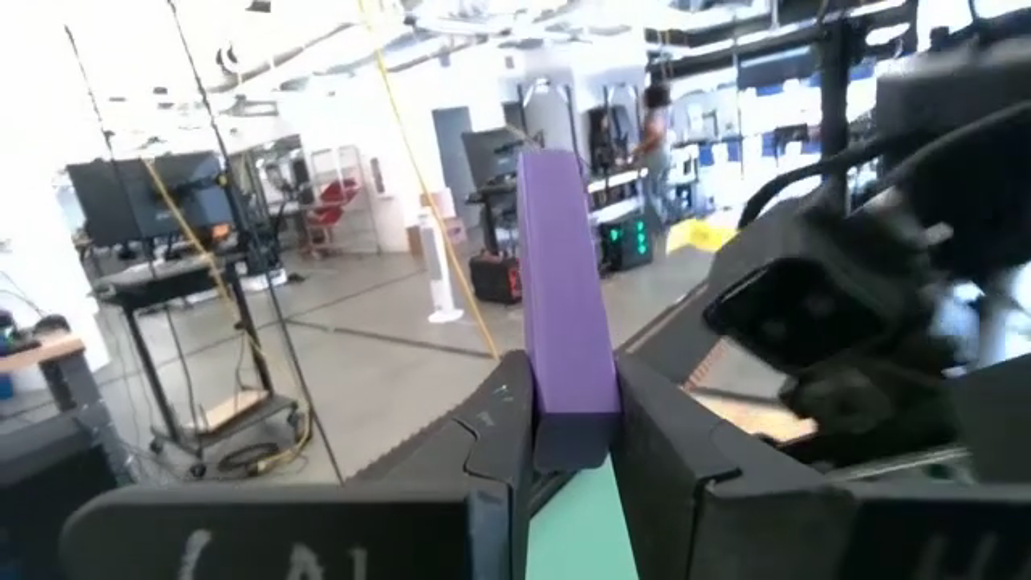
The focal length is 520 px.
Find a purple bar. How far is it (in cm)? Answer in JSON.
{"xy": [564, 290], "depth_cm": 10.6}
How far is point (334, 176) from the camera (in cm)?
561.7
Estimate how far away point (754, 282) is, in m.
0.175
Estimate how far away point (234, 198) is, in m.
2.501
